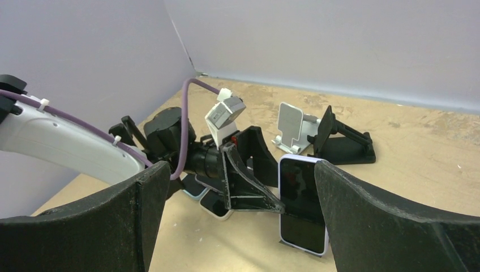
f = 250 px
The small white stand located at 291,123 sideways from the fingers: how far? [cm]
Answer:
9.9 right
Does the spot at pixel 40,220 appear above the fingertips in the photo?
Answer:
no
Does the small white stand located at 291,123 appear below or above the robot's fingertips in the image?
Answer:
above
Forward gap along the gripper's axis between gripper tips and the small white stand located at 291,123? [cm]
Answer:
26.0
